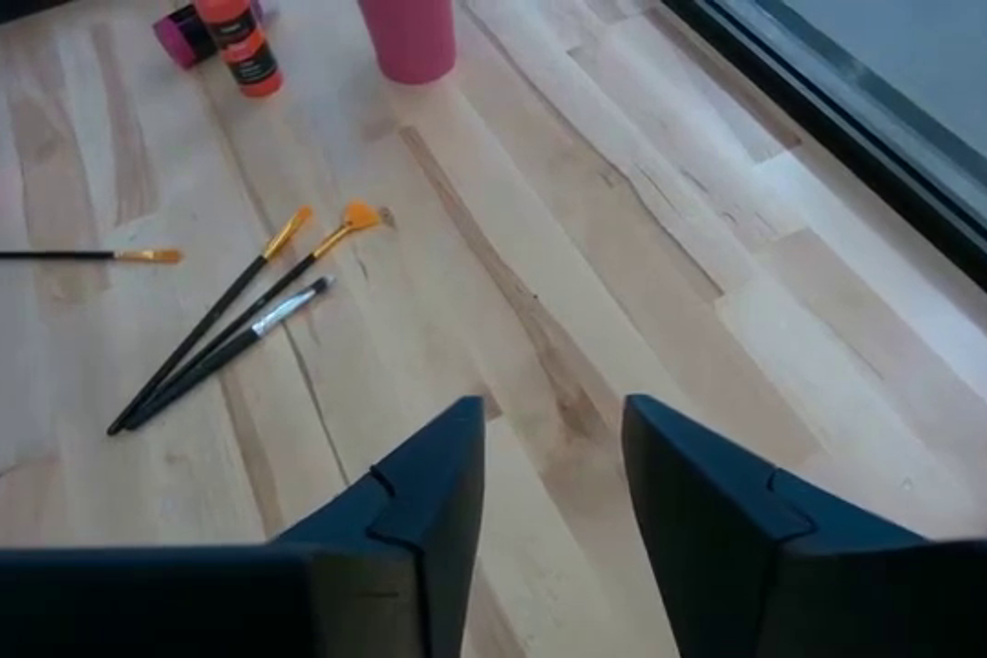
Q1. In the frame, are the gripper jaws left or right of the orange bottle at [264, 84]? Return JSON.
A1. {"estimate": "right"}

Q2. Relative position in the image: is the orange bottle at [264, 84] right or left of the pink cup at [426, 44]? Return JSON.
A2. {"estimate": "left"}

Q3. Which way should someone move the paintbrush at [244, 340] so it appears centred left-to-right in the photo, with the camera unchanged? Return JSON.
A3. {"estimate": "right"}

Q4. Vertically in the frame, which direction is the paintbrush at [244, 340] from the pink cup at [426, 44]: down or up? Return JSON.
A4. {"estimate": "down"}

Q5. Would a 50 cm advance along the gripper axis leave the fingertips short of the level of the paintbrush at [244, 340]? Return JSON.
A5. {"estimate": false}

Q6. Toward the orange bottle at [264, 84], does the paintbrush at [244, 340] need to move up or down in the image? Return JSON.
A6. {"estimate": "up"}

